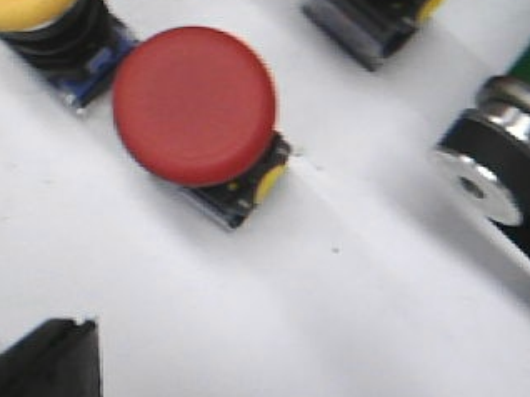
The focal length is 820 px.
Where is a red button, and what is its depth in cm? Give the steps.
Location: (192, 89)
Edges: (114, 106), (275, 106)
Span in pixels = 275 - 114 = 161 px
Physical span ~ 3.7 cm
Distance = focal length * physical span / span in pixels = 820 * 3.7 / 161 = 18.8 cm
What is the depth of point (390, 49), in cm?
25.5
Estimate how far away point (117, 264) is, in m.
0.252
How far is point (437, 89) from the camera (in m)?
0.269
